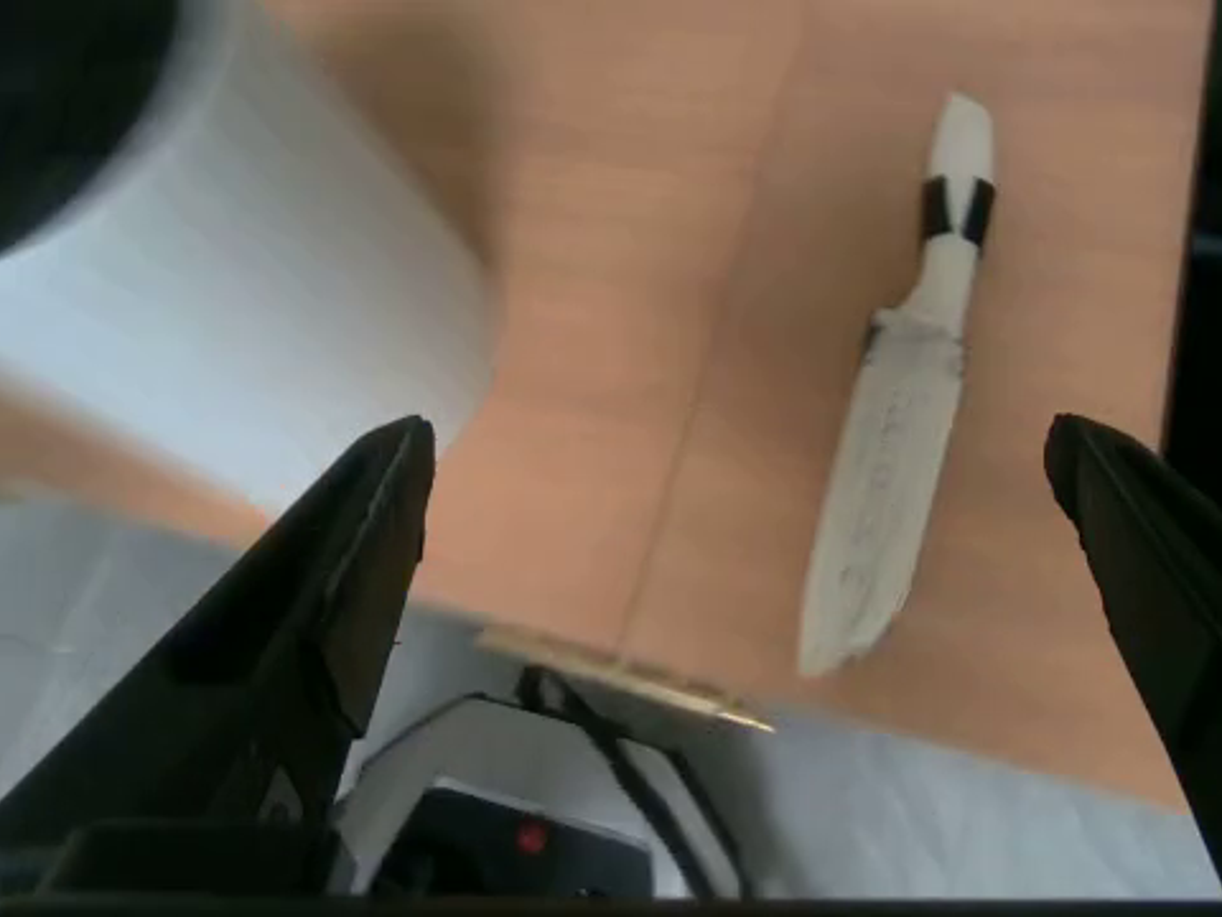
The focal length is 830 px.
**Could you tell me the width of the knife?**
around 4.4 cm

**What's the depth of the knife in this frame?**
around 34.2 cm

